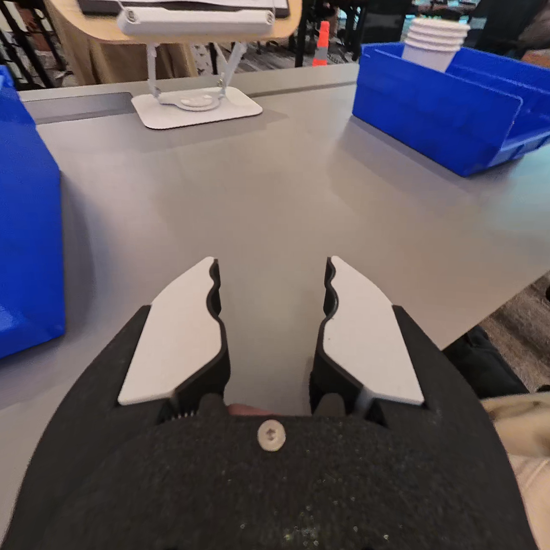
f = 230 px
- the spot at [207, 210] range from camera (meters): 0.278
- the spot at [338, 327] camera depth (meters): 0.080
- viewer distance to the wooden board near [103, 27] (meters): 0.278
